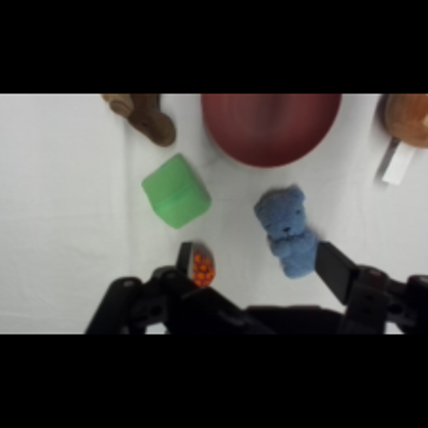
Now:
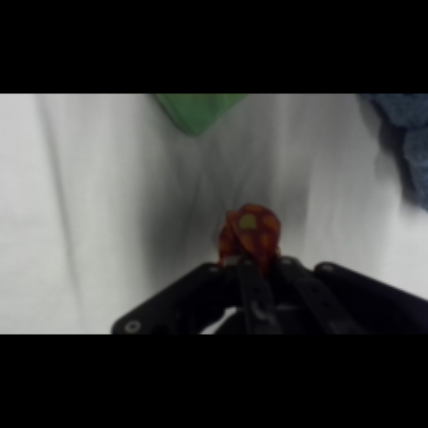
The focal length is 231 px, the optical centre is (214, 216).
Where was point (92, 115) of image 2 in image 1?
[137, 217]
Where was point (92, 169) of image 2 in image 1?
[134, 238]
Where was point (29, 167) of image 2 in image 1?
[108, 235]
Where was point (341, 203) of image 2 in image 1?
[249, 261]
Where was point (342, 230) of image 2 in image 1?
[251, 274]
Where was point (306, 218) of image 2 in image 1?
[232, 267]
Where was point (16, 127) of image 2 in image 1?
[105, 219]
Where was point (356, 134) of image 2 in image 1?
[256, 232]
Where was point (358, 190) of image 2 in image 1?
[258, 256]
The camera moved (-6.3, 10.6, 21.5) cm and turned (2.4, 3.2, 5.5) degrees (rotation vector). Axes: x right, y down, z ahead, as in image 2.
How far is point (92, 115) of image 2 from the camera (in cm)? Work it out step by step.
In image 1: (137, 217)
Lens distortion: small
Corrected for the turn = (137, 217) rotated by (-2.4, -3.2, -5.5) degrees = (123, 235)
Shift in y = 235 − 115 = 120 px
Pixels from centre = 235 − 216 = 19 px
Depth = (focal length × move down − pixels from centre × move ahead) ÷ shift = (231 × 10.6 − 19 × 21.5) ÷ 120 = (2448.6 − 408.5) ÷ 120 = 2040.1 ÷ 120 = 17.0 cm
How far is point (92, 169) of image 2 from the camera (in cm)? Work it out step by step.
In image 1: (134, 238)
Lens distortion: small
Corrected for the turn = (134, 238) rotated by (-2.4, -3.2, -5.5) degrees = (122, 257)
Shift in y = 257 − 169 = 88 px
Pixels from centre = 257 − 216 = 41 px
Depth = (focal length × move down − pixels from centre × move ahead) ÷ shift = (231 × 10.6 − 41 × 21.5) ÷ 88 = (2448.6 − 881.5) ÷ 88 = 1567.1 ÷ 88 = 17.8 cm
